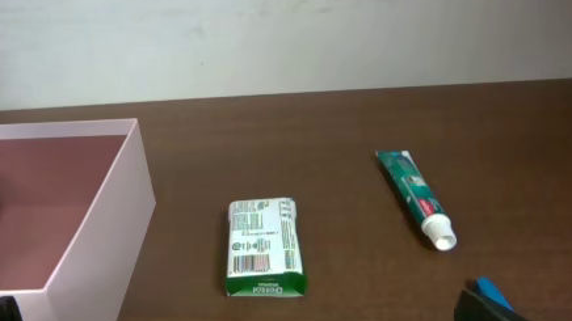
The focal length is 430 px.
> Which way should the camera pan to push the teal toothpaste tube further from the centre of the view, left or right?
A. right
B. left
B
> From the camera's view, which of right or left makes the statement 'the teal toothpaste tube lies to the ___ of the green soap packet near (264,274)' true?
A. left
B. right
B
